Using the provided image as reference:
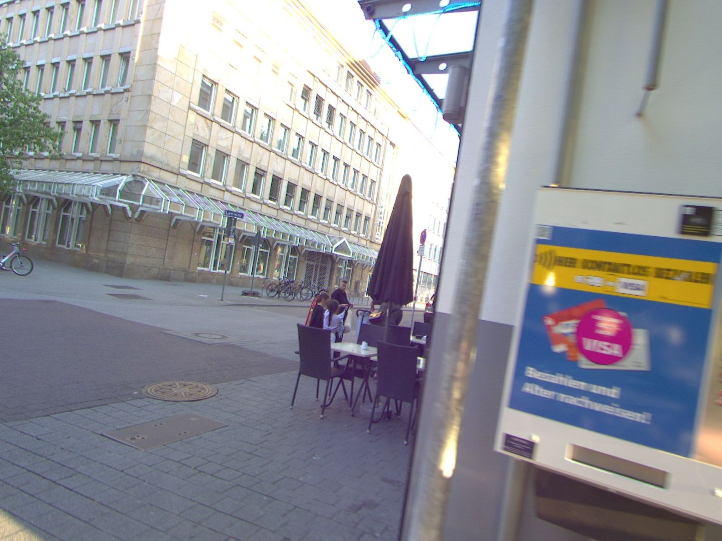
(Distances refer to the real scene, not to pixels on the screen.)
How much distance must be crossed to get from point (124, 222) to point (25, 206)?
27.2 ft

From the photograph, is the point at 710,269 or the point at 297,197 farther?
the point at 297,197

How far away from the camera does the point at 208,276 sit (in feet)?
78.0

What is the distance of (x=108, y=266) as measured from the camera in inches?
803

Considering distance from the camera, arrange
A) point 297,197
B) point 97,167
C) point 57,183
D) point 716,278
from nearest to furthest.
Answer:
point 716,278, point 57,183, point 97,167, point 297,197

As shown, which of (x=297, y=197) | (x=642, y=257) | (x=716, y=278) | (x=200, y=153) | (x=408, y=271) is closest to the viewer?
(x=716, y=278)

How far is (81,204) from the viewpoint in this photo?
22221 millimetres

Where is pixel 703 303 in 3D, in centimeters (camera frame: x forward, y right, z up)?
(143, 115, -11)

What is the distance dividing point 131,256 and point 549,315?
21.2 metres

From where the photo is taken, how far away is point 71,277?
17604 millimetres

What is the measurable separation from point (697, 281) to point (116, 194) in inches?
809

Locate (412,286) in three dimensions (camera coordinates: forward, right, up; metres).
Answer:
(5.21, 0.61, -0.18)

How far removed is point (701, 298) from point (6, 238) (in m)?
30.9

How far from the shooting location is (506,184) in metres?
1.72

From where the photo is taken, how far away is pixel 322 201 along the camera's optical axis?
31.7 metres

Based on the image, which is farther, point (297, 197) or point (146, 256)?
point (297, 197)

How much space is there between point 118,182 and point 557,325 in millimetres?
21004

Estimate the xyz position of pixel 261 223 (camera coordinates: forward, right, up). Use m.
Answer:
(24.95, -5.45, 2.49)

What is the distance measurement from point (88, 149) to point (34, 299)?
13225mm

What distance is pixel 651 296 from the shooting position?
1509 mm

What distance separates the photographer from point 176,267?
72.3 ft

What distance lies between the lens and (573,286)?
164 centimetres
